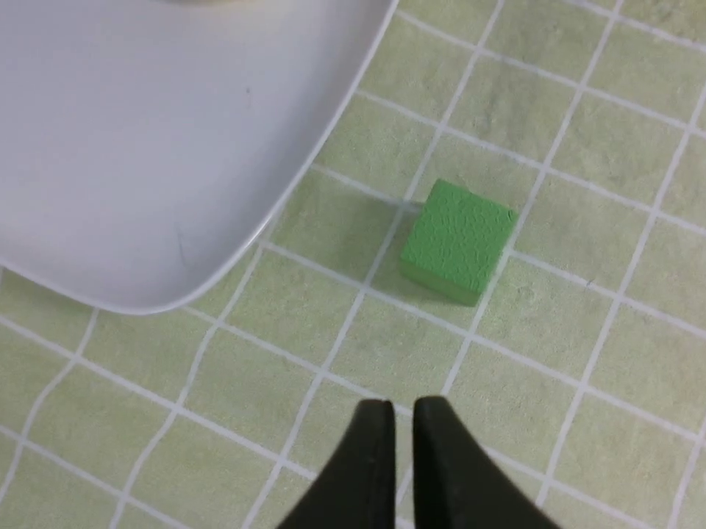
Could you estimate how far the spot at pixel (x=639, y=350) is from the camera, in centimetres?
26
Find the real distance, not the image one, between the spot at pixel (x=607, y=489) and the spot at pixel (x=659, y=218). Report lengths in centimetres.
11
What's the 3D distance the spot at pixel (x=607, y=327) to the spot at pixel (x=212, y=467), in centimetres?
17
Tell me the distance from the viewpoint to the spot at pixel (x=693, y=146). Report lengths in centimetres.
28
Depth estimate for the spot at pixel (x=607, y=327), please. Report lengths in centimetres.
26
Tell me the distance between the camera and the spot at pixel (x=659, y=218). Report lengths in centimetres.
27
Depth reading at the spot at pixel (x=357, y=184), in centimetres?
28
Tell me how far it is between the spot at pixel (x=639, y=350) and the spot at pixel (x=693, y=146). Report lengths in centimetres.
9
